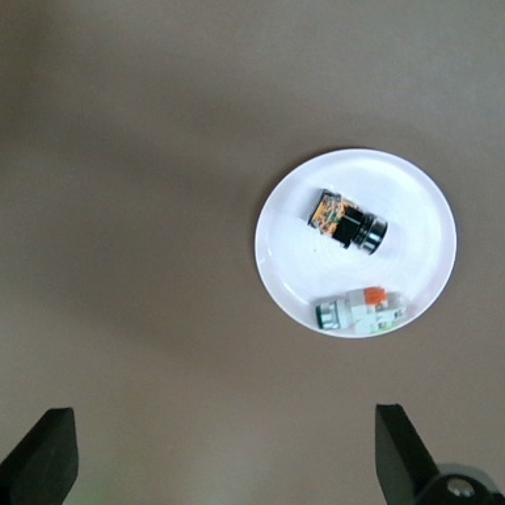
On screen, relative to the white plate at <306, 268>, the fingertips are lower.
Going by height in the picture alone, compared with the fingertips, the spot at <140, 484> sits lower.
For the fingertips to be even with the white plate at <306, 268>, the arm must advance 33.4 cm.
